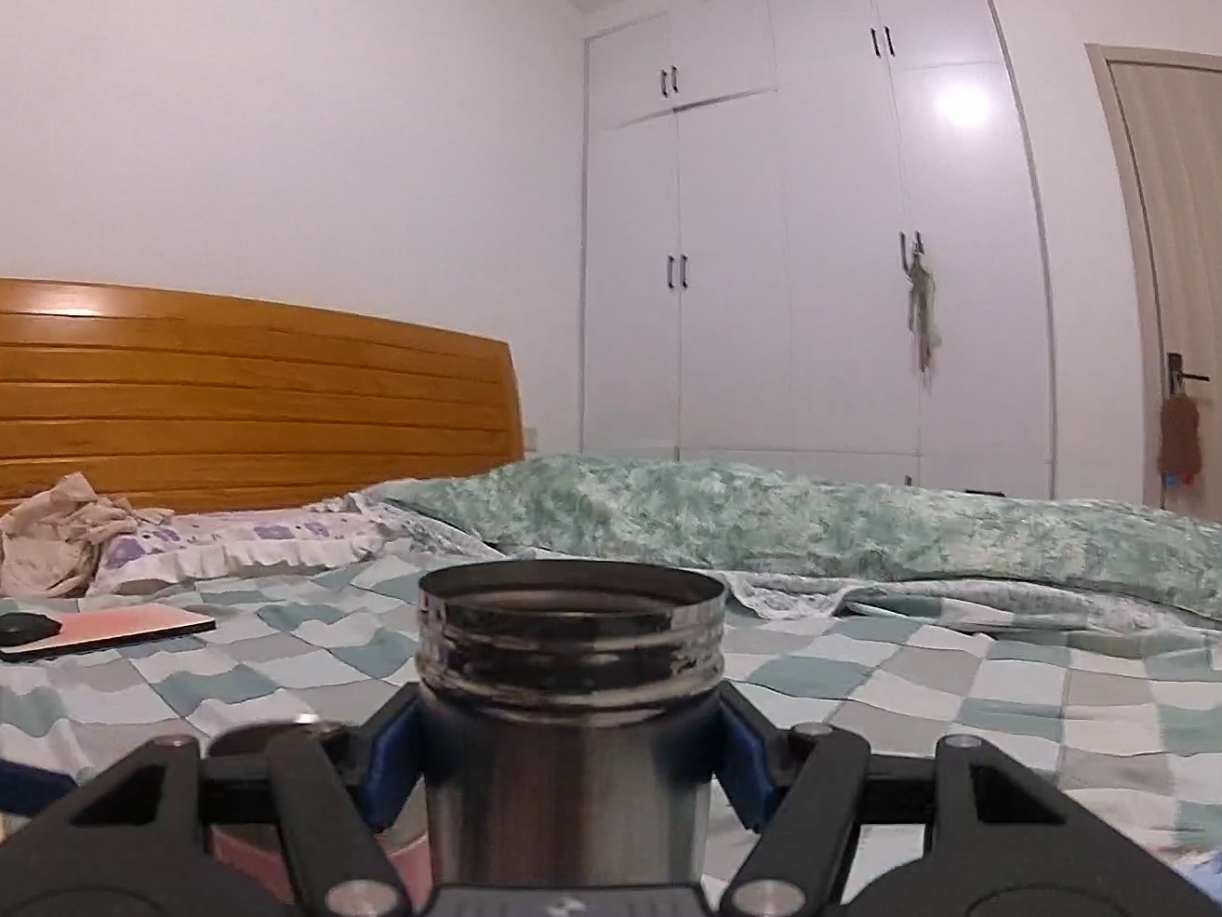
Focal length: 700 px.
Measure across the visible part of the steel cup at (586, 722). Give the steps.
True size ≈ 5.1 cm
Edges: (423, 722), (719, 722)
Size in pixels = 719 - 423 = 296 px
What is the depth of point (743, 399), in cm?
221.5
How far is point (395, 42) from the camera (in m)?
1.73
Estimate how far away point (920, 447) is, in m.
1.87
